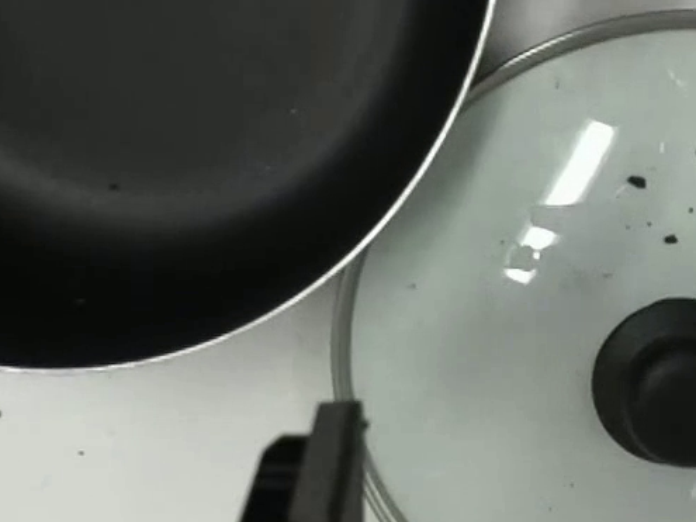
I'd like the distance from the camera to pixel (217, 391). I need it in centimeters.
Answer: Its depth is about 40.7 centimetres.
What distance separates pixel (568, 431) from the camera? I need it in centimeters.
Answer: The camera is 39.4 centimetres from pixel (568, 431).
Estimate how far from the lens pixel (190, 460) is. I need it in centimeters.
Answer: Roughly 41.3 centimetres from the viewpoint.
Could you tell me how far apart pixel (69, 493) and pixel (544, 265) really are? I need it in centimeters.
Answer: roughly 21.0 centimetres
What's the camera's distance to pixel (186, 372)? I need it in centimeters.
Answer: About 40.7 centimetres from the camera.
